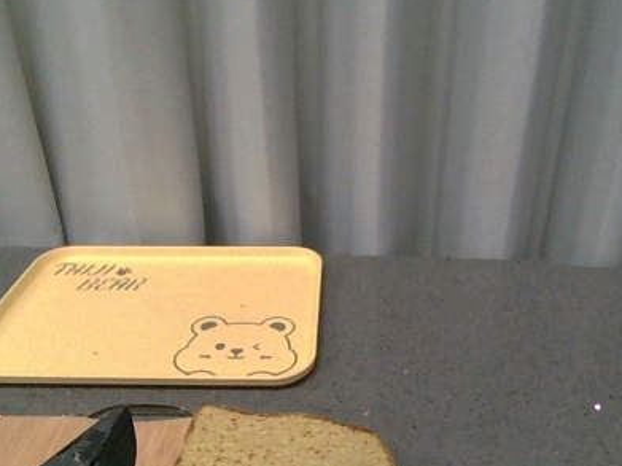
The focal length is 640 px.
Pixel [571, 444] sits 45 centimeters from the camera.
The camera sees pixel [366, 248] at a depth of 74 centimeters.
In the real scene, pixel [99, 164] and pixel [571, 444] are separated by 54 centimeters, point to point.
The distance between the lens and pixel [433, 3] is 64 centimeters.
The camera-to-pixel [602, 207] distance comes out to 68 centimeters.
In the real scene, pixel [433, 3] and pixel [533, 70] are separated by 12 centimeters, point to point.
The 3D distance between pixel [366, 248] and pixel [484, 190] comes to 15 centimeters.
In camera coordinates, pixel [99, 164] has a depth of 70 centimeters.
